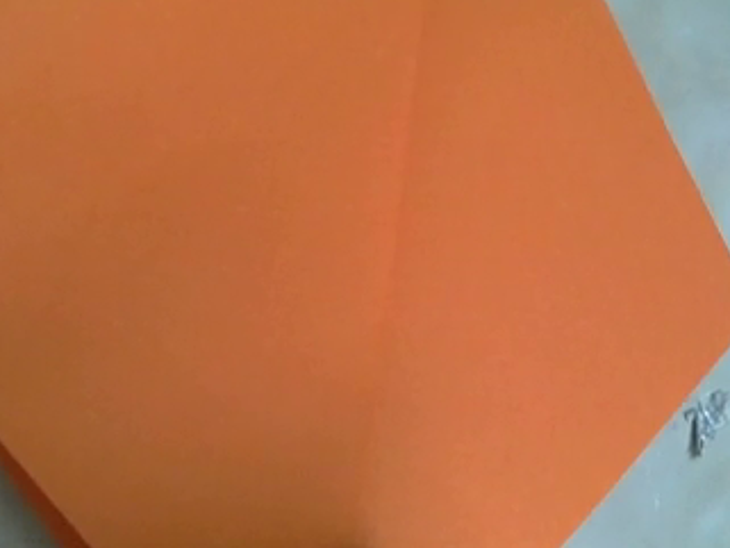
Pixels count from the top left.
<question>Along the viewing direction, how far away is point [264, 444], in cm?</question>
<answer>9.0</answer>
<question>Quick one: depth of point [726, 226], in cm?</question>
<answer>13.1</answer>
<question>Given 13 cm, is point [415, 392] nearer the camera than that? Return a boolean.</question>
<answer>True</answer>
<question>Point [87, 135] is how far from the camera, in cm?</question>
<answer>8.4</answer>
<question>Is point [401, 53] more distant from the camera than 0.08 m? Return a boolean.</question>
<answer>True</answer>
